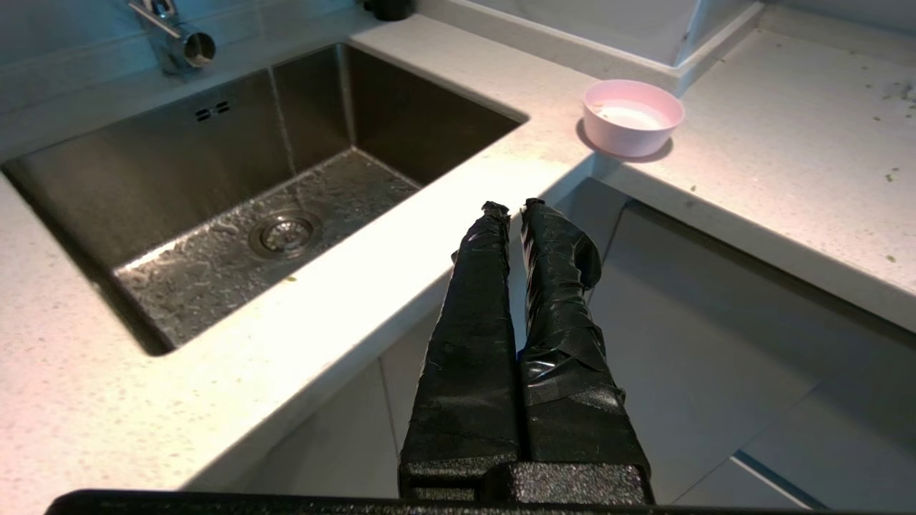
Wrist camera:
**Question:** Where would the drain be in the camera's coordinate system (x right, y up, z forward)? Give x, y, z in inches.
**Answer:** (-11.2, 1.8, 29.3)

